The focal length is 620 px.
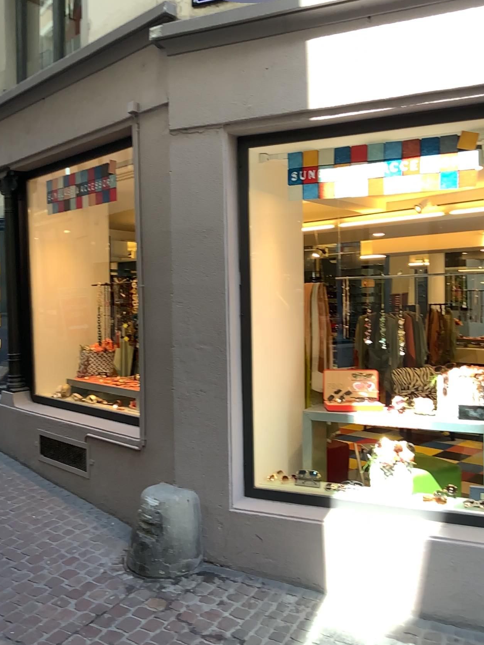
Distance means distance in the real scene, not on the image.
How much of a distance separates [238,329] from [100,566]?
5.28 feet

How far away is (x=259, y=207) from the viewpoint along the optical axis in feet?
12.8

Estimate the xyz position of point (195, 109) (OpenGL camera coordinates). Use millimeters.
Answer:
(-278, 1278, -3684)

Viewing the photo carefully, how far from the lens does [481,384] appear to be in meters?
3.77

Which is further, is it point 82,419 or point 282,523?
point 82,419

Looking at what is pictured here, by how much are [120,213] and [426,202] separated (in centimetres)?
256

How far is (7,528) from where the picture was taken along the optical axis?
4.15 m

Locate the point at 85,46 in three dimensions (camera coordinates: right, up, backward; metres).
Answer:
(-1.09, 1.93, -4.29)

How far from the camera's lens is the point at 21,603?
10.8 ft

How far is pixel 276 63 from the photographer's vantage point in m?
3.45

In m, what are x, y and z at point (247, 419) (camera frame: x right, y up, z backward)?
(0.04, -0.60, -3.82)

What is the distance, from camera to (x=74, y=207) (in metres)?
5.00

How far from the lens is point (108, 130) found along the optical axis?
4.34 meters

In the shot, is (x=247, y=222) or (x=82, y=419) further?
(x=82, y=419)

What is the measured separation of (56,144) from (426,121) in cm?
288

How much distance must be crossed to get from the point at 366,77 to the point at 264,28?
673mm

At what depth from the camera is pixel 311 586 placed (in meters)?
3.50

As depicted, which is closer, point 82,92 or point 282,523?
point 282,523

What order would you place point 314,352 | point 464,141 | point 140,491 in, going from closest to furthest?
point 464,141 → point 140,491 → point 314,352

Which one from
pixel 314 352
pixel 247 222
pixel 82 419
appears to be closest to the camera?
pixel 247 222

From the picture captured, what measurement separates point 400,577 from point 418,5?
9.86 feet

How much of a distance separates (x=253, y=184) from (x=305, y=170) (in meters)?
0.40

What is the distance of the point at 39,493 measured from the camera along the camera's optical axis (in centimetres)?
475
